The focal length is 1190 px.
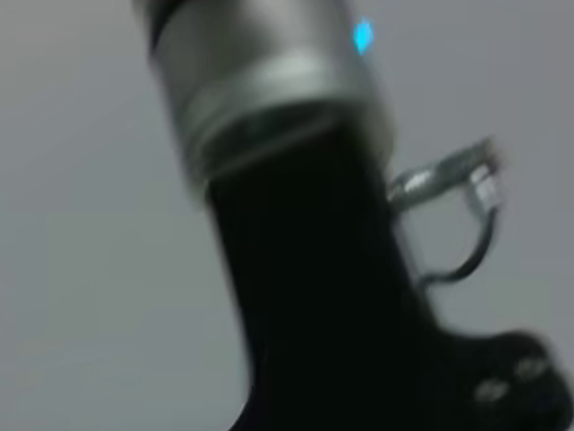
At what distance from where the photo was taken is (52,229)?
0.757 metres

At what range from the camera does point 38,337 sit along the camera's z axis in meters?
0.764

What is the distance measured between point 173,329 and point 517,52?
28.4 centimetres

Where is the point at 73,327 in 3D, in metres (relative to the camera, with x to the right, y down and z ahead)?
(-0.138, 0.072, 0.766)

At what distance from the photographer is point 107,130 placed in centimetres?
75.3

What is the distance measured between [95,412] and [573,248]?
334 millimetres

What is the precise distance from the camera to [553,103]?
2.556 feet

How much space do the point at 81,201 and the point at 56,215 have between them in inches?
0.72

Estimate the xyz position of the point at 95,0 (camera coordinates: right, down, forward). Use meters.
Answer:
(-0.117, -0.130, 0.743)

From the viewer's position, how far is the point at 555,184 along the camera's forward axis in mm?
787

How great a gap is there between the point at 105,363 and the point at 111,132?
0.489 ft

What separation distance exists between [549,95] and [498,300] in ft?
0.450

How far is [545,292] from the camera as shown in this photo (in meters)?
0.797

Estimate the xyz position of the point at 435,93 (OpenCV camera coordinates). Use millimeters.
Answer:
(95, -78, 772)

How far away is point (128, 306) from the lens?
30.25 inches

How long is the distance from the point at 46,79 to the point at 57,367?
183mm

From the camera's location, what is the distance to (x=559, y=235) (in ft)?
2.599

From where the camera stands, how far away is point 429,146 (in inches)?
30.56
